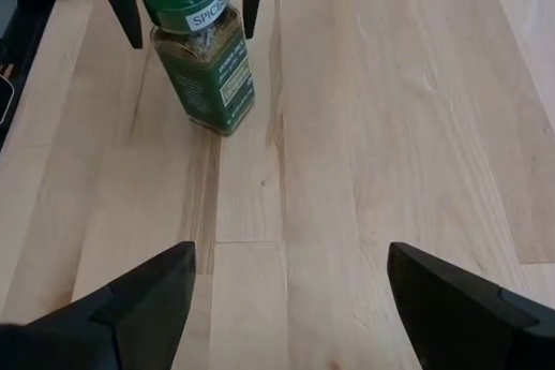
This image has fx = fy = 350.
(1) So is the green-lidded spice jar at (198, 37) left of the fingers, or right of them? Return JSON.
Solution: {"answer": "left"}
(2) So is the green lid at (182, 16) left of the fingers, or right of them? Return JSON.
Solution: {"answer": "left"}
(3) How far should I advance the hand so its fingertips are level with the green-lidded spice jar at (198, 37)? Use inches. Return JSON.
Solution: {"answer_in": 4.3}
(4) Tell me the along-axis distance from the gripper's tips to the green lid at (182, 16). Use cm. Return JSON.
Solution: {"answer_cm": 10.0}
